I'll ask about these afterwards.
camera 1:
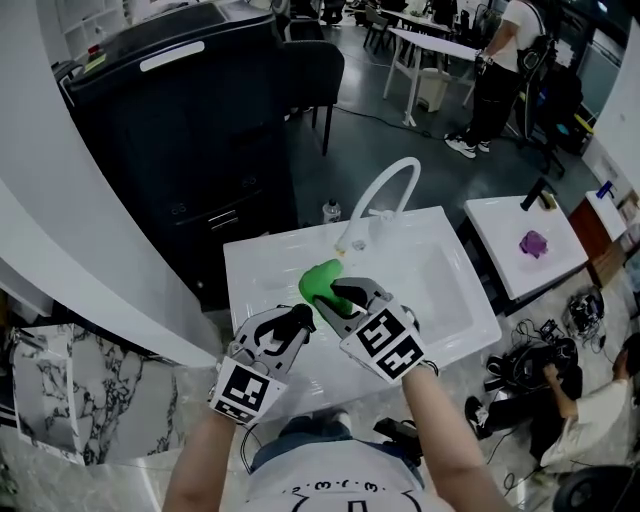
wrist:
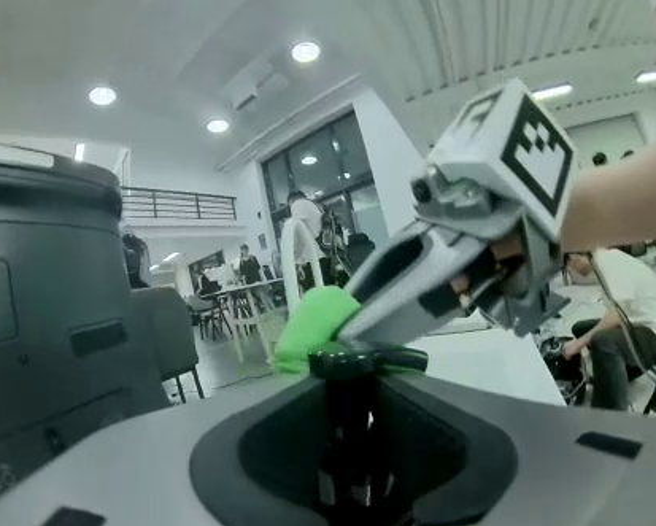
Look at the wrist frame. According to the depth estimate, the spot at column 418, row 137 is 3.36 m from the camera.
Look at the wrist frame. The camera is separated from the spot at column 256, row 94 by 4.12 m.
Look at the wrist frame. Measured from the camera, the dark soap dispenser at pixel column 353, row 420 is 0.10 m away.
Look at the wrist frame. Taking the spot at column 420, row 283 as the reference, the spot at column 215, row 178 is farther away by 5.97 m.
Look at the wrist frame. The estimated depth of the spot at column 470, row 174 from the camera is 0.11 m.
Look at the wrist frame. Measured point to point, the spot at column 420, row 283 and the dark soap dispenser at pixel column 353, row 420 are 0.07 m apart.
